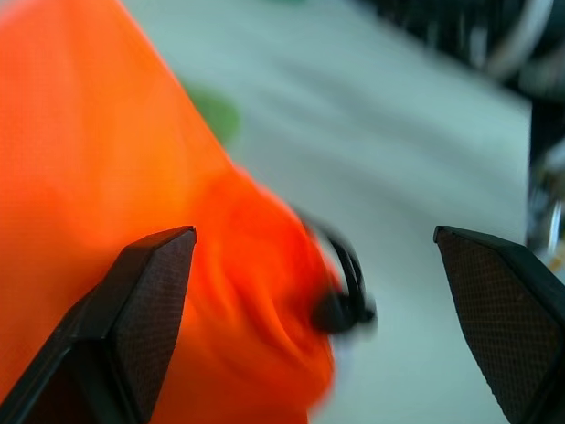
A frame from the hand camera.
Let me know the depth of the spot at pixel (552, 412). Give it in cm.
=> roughly 6.1 cm
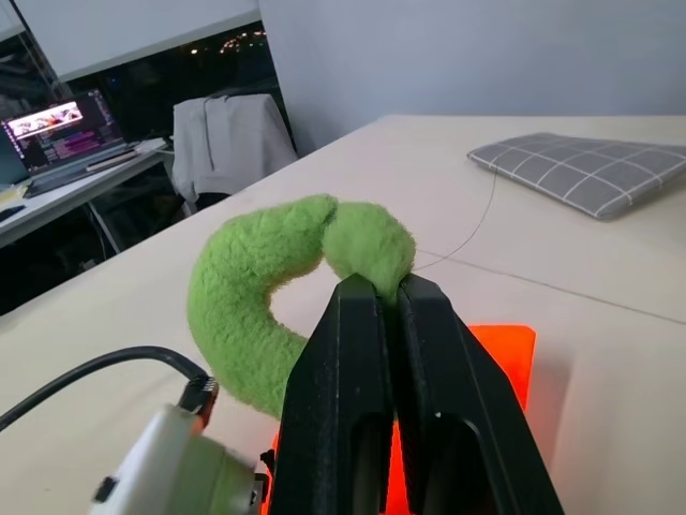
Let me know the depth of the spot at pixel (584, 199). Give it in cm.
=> roughly 38.6 cm
